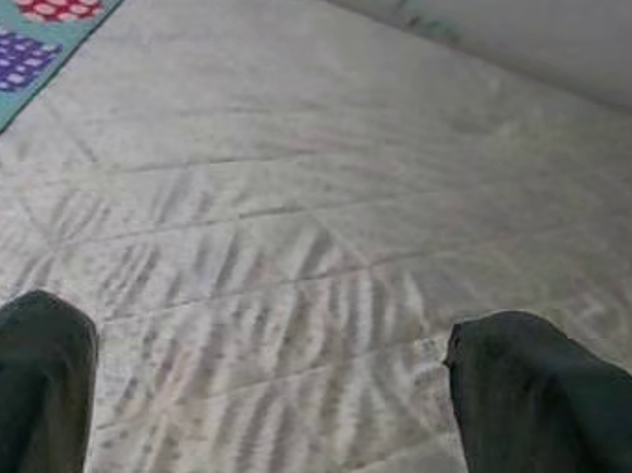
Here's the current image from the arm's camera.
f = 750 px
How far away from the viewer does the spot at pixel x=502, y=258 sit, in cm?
88.5 centimetres
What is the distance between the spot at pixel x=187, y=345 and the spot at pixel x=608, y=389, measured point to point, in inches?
21.6 inches
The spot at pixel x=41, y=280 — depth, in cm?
60.0 centimetres
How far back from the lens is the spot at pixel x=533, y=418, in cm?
8.0 centimetres
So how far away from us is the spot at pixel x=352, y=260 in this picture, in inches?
30.6 inches
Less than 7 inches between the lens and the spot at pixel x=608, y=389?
yes
